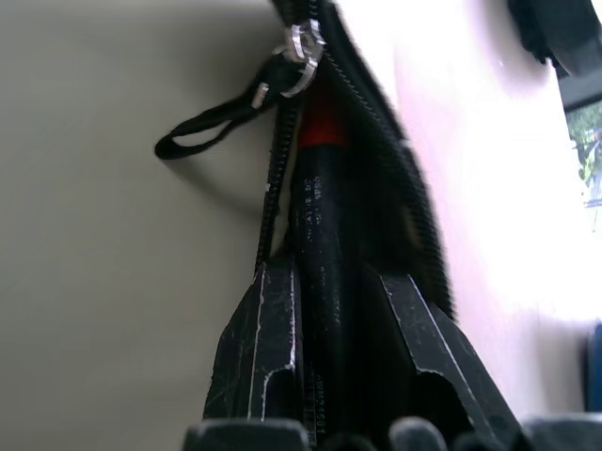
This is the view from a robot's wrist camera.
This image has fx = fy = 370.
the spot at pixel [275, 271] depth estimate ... 3.2 inches
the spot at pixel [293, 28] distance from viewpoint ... 3.6 inches
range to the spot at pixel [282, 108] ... 3.8 inches
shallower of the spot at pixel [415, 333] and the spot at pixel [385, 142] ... The spot at pixel [415, 333]
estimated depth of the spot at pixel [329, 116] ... 3.9 inches
